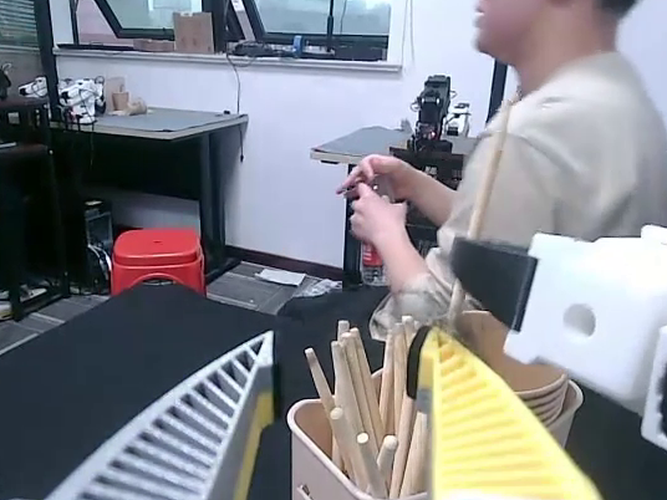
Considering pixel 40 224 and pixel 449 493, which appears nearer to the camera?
pixel 449 493

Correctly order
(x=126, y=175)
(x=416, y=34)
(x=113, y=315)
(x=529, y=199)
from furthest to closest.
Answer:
1. (x=126, y=175)
2. (x=416, y=34)
3. (x=113, y=315)
4. (x=529, y=199)

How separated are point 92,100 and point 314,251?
1.070m

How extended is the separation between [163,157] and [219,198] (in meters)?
0.297

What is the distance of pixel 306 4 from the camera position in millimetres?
2229

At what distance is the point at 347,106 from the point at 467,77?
0.457 m

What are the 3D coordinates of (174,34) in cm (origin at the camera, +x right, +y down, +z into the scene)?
(-68.9, -93.7, 242.1)

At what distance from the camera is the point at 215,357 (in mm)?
605

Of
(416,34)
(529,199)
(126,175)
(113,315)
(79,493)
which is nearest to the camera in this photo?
(79,493)

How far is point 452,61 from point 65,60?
6.060 feet

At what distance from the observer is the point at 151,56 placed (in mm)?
2460

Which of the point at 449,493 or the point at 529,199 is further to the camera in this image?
the point at 529,199

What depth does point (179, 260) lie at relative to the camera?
1.636 m

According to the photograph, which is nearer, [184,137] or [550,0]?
[550,0]

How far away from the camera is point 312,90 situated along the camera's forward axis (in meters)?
2.200

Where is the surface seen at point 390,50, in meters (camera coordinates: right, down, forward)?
(0.203, -0.719, 2.039)

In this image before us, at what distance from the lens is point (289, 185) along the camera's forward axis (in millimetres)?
2361

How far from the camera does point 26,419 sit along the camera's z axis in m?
0.494

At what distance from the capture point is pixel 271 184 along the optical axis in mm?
2390

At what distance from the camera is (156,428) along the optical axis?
9.3 centimetres

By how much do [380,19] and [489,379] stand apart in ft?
7.176

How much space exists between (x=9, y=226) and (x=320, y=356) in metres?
1.678

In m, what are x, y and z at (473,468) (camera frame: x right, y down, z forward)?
(0.021, 0.032, 0.086)
